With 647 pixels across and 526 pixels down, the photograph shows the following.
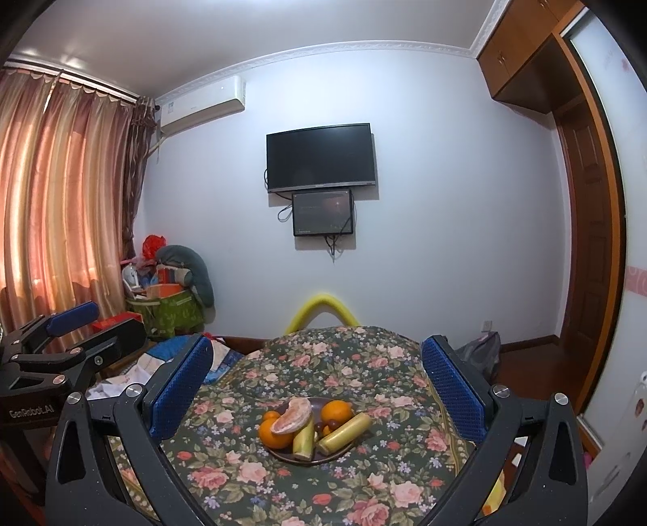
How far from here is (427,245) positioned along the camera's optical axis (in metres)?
1.545

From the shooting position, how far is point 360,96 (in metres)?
1.468

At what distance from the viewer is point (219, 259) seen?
71.67 inches

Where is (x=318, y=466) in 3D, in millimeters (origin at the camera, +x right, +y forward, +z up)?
(3, 332, -341)

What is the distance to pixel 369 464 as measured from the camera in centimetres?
32.3

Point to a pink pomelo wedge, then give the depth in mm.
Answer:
(293, 417), 387 mm

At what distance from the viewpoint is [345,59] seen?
1.430m

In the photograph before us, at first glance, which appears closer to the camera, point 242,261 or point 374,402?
point 374,402

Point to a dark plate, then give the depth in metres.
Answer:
(279,455), 0.352 metres

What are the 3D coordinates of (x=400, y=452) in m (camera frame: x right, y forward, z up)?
(0.156, 0.352, -0.339)

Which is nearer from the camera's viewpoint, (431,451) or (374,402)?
(431,451)

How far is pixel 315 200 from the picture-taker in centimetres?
156.0

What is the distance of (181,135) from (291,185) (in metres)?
1.223

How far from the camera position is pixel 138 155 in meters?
1.680

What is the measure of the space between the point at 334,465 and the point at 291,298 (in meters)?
1.452

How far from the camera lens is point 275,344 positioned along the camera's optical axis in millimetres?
909

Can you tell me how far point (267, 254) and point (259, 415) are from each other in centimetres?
136.4

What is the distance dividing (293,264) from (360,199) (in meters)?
0.629
